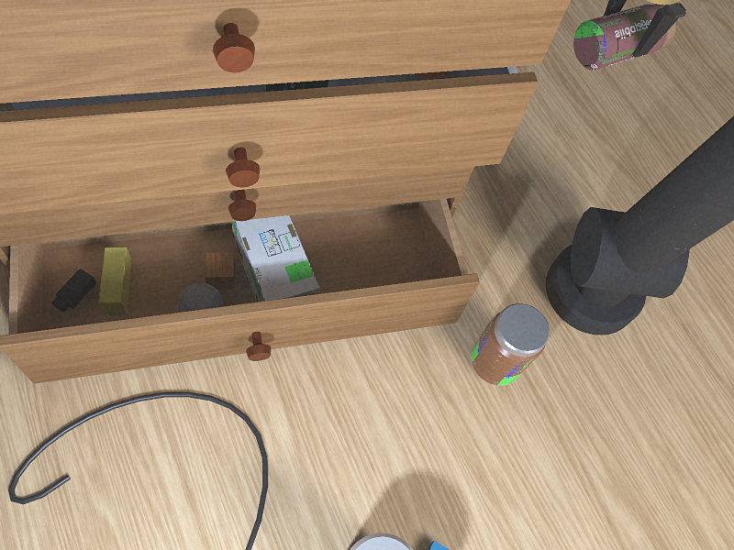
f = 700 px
The jar near (616,37) lies at roughly 89.7 cm from the camera.
The block near (115,281) lies at roughly 80.6 cm from the camera.
The range from the camera to point (492,373) is 82.1 cm.
Between point (606,193) and point (92,101), the nearer to the camera turns out to be point (92,101).
The segment joining the block near (115,281) and the jar near (616,37) has a length of 68.6 cm.
The camera sees point (122,516) at a depth of 73.6 cm.
Point (300,85) lies at roughly 64.7 cm from the camera.
The Euclidean distance from point (95,36) to point (606,193) measures 75.4 cm.
